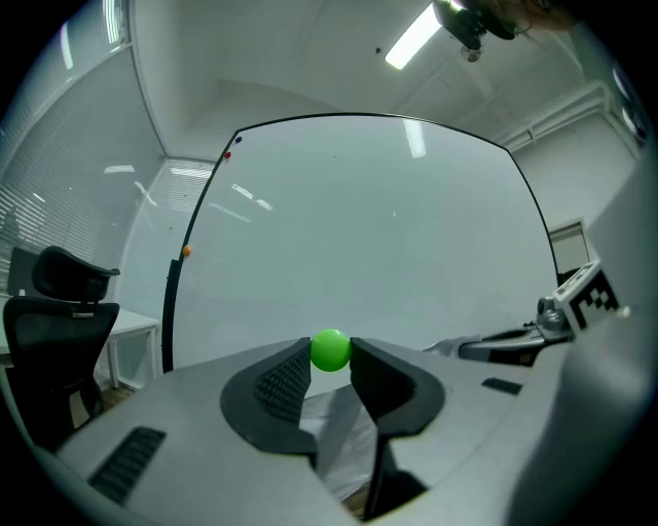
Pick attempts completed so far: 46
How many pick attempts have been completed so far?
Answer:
46 pick attempts
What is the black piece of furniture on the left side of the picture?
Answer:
An office chair
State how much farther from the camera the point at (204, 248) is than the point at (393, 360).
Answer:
By about 26.4 centimetres.
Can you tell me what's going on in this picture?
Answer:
A gripper with black jaws holds a small bright green ball in front of a large blank whiteboard in an office-like room.
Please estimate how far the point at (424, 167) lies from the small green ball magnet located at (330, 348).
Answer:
About 46.3 centimetres apart.
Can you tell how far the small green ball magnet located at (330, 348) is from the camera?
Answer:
The camera is 10.6 centimetres from the small green ball magnet located at (330, 348).
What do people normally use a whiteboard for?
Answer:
It is used for writing and drawing with markers that can be wiped off.
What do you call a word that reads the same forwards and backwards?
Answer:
A word that reads the same in both directions is called a palindrome.
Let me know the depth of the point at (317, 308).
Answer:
The point at (317, 308) sits about 27.3 centimetres away.
